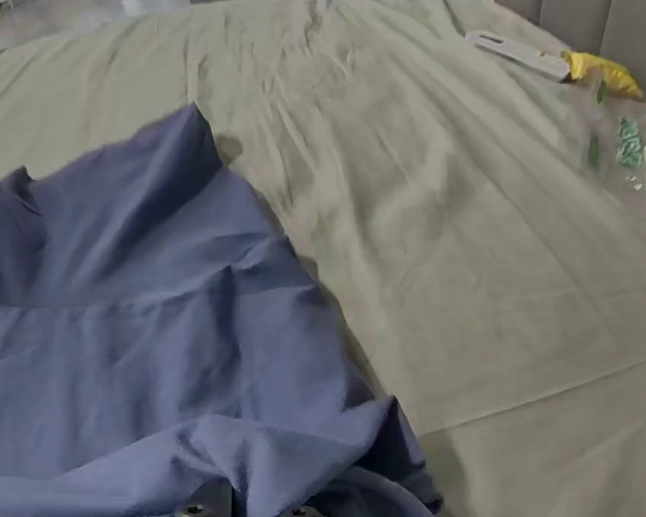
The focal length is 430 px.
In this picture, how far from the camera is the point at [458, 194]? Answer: ~12.0in.
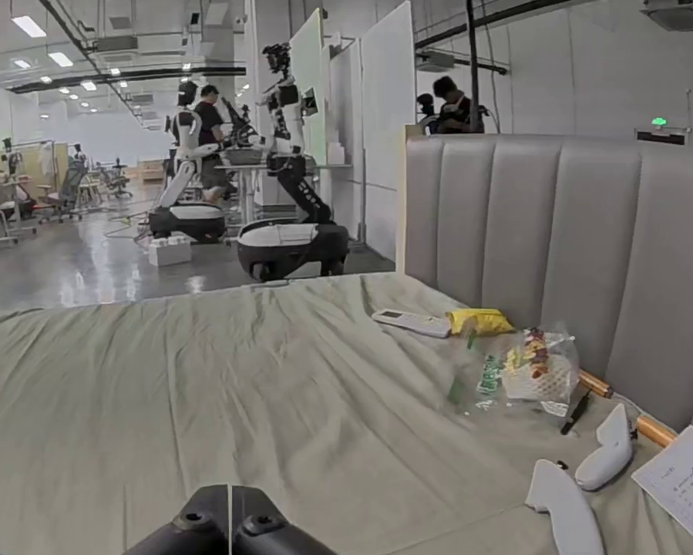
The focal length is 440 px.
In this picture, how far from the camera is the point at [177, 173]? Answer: ~148.9in.
